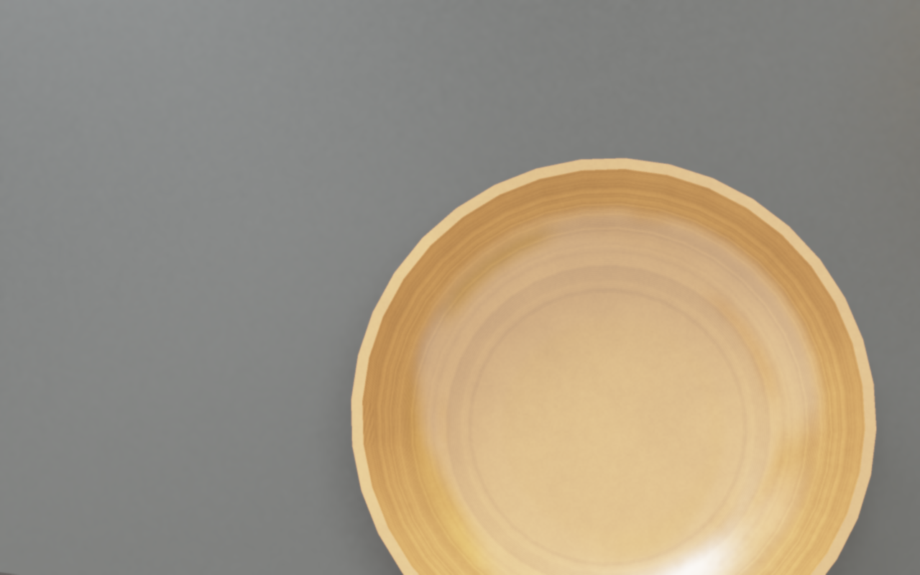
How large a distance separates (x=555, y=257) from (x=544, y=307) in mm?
15

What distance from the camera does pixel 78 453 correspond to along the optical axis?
70.5 cm

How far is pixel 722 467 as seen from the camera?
0.700 metres

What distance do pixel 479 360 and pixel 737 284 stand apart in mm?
77

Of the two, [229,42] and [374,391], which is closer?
[374,391]

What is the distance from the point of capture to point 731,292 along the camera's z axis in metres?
0.701

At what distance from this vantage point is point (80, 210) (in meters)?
0.717

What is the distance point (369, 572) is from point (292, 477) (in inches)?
1.37

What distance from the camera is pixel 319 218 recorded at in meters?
0.716

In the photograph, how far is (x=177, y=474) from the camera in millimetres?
704

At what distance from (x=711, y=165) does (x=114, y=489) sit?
19.7cm

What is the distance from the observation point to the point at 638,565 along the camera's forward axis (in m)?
0.694

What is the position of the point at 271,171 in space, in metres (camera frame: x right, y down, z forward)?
(-0.055, -0.034, 0.718)

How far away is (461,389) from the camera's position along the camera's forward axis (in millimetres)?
702

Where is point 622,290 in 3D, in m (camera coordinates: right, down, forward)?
(0.047, 0.001, 0.708)

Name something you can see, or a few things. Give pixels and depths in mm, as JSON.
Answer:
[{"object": "bowl", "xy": [613, 385], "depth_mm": 703}]
